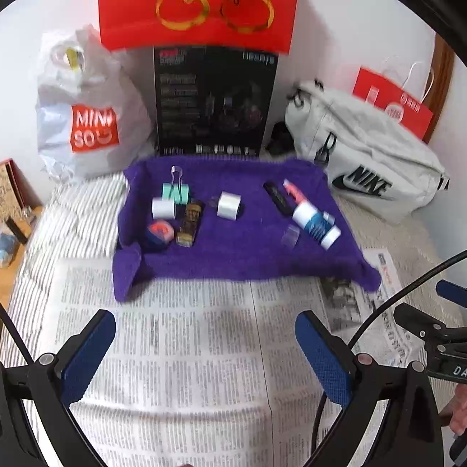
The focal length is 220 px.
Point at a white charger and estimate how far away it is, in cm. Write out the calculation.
Position in the image: (229, 203)
Endpoints: (226, 218), (231, 193)
Apparent size = sqrt((231 - 226)^2 + (218 - 193)^2) = 25 px
Real size ≈ 3.8 cm
Distance from the camera = focal length * real size / apparent size = 220 * 3.8 / 25 = 33.4 cm
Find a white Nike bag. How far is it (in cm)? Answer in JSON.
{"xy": [363, 168], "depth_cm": 30.9}
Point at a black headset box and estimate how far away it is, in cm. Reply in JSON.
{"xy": [214, 104], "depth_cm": 33.5}
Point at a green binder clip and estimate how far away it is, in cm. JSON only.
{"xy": [175, 192], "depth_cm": 33.3}
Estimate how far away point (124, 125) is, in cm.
29.6
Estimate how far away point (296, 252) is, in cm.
29.2
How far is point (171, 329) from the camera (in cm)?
23.1
